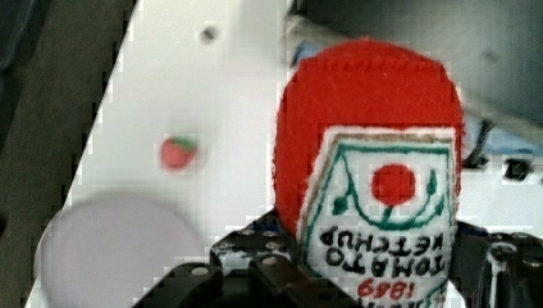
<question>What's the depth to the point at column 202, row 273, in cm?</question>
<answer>10.1</answer>
